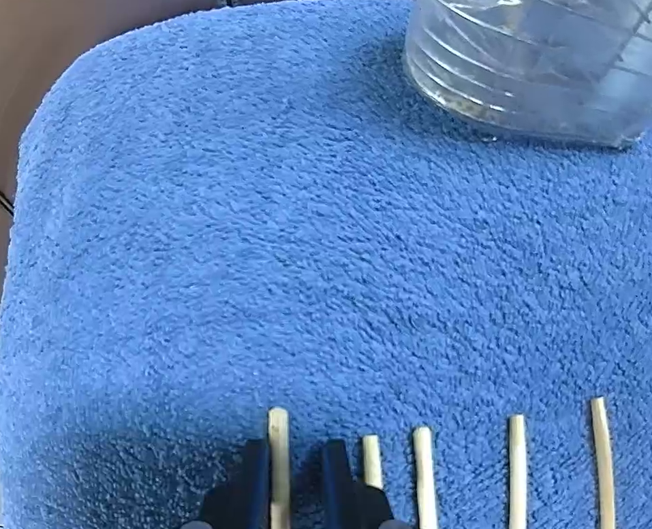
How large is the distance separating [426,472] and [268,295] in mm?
76

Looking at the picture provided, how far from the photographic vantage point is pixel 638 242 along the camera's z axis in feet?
0.51

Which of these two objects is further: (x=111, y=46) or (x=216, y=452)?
(x=111, y=46)

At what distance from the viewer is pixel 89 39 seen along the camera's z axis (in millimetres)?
215

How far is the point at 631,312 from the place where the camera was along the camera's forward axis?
0.14 meters

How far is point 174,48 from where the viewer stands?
0.637 feet

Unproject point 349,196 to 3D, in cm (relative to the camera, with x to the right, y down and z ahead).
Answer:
(0.9, -2.5, 15.4)

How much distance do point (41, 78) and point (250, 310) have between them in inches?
9.88

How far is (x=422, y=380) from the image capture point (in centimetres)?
12.6

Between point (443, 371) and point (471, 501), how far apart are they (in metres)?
0.04

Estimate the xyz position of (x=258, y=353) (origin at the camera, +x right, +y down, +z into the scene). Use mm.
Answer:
(-21, 28, 128)

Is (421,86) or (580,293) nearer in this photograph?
(580,293)

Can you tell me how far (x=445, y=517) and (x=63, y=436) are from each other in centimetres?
12.9

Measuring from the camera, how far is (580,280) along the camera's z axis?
0.471 ft

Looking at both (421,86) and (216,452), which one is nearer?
(216,452)

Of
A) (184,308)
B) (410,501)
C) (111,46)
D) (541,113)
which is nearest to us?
(410,501)

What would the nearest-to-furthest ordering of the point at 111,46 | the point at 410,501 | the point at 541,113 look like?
the point at 410,501
the point at 541,113
the point at 111,46

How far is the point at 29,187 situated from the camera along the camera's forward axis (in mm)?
157

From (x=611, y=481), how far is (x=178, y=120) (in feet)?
0.74

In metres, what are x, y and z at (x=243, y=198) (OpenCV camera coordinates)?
(-0.030, -0.025, 0.152)

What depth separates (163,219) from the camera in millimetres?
148

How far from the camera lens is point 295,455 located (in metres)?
0.12

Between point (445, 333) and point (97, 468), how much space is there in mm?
124
